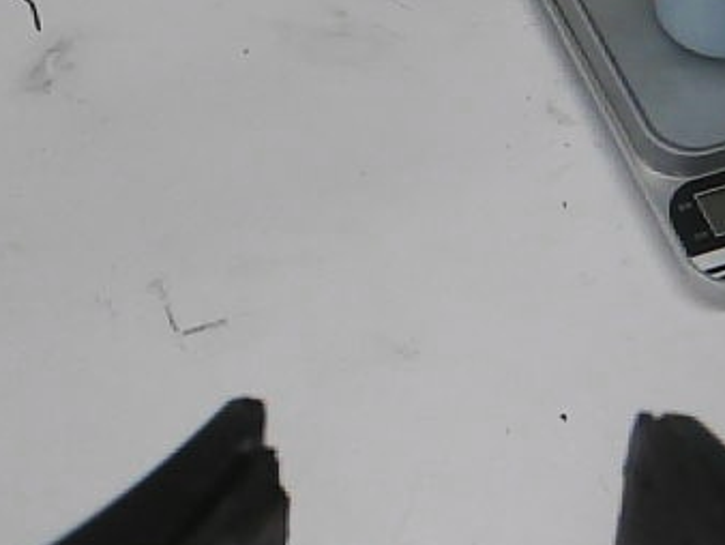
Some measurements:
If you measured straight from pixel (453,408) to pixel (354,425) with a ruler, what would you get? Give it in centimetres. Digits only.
3.7

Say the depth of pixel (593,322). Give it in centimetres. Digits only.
41.1

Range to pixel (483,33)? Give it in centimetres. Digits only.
49.1

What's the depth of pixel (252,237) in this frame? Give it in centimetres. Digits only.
43.9

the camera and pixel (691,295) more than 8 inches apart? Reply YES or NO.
YES.

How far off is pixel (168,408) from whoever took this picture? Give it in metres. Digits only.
0.402

